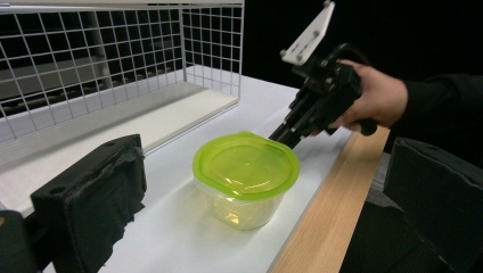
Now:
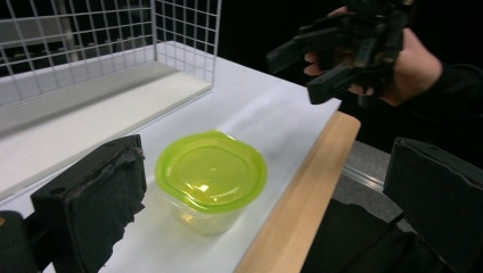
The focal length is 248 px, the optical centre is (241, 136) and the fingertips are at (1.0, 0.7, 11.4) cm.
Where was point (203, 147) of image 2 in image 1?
[235, 146]
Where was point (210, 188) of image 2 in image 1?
[245, 180]
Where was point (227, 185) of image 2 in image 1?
[261, 177]
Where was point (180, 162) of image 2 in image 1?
[215, 159]
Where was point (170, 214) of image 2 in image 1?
[208, 211]
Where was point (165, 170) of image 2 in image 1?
[202, 166]
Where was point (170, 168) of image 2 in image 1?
[206, 164]
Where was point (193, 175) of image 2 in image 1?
[228, 170]
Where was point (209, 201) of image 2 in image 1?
[246, 191]
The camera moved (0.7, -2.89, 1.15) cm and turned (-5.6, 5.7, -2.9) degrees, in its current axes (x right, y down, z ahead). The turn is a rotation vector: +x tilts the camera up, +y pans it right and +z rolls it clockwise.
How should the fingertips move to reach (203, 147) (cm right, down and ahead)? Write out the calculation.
Same point in image 1: (235, 146)
Lens distortion: small
Corrected for the turn = (235, 146) rotated by (5.6, -5.7, 2.9) degrees = (210, 121)
Parallax in y = 121 - 147 = -26 px
Pixels from centre = 121 - 136 = -15 px
Depth = (focal length * move down - pixels from centre * move ahead) / parallax = (248 * (-2.89) - (-15) * 1.15) / (-26) = (-716.72 - (-17.25)) / (-26) = -699.47 / (-26) = 26.9 cm
Right of the camera = (x - centre x) * depth / focal length = (203 - 241) * 26.9 / 248 = -4.1 cm
Down from the camera = (y - centre y) * depth / focal length = (147 - 136) * 26.9 / 248 = 1.2 cm
From the fingertips = (right, down, depth) - fingertips = (-4.1, 1.2, 26.9) - (1.0, 0.7, 11.4) = (-5.1, 0.5, 15.5) cm
Between the fingers? no
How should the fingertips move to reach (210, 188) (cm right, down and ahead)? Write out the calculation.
Same point in image 1: (245, 180)
Lens distortion: small
Corrected for the turn = (245, 180) rotated by (5.6, -5.7, 2.9) degrees = (219, 155)
Parallax in y = 155 - 188 = -33 px
Pixels from centre = 155 - 136 = 19 px
Depth = (focal length * move down - pixels from centre * move ahead) / parallax = (248 * (-2.89) - 19 * 1.15) / (-33) = (-716.72 - 21.85) / (-33) = -738.57 / (-33) = 22.4 cm
Right of the camera = (x - centre x) * depth / focal length = (210 - 241) * 22.4 / 248 = -2.8 cm
Down from the camera = (y - centre y) * depth / focal length = (188 - 136) * 22.4 / 248 = 4.7 cm
From the fingertips = (right, down, depth) - fingertips = (-2.8, 4.7, 22.4) - (1.0, 0.7, 11.4) = (-3.8, 4.0, 11.0) cm
Between the fingers? no
